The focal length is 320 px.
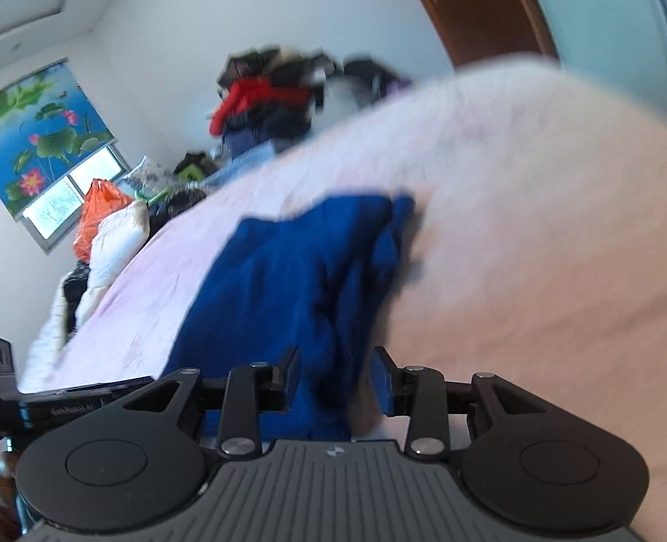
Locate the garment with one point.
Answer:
(286, 290)

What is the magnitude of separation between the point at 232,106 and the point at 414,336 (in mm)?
1980

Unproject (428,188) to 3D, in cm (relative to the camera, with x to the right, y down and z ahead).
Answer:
(10.3, -9.0, 33.3)

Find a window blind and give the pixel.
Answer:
[43, 130]

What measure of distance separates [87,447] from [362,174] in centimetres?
46.0

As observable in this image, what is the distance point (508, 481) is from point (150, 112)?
3.49 meters

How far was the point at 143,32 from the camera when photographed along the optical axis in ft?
6.43

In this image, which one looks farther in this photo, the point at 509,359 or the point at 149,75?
the point at 149,75

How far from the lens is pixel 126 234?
927mm

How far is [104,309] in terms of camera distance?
743 millimetres

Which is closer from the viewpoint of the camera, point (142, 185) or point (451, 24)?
point (451, 24)

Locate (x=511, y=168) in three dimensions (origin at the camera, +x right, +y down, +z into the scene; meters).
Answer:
(0.180, -0.105, 0.279)

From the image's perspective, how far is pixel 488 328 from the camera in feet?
0.59

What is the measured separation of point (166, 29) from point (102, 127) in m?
1.05

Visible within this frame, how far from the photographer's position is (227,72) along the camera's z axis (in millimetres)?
1806

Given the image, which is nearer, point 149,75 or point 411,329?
point 411,329

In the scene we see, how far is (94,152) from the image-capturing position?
2.11 metres

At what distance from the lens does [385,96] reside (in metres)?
1.85

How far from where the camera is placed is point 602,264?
0.16 meters
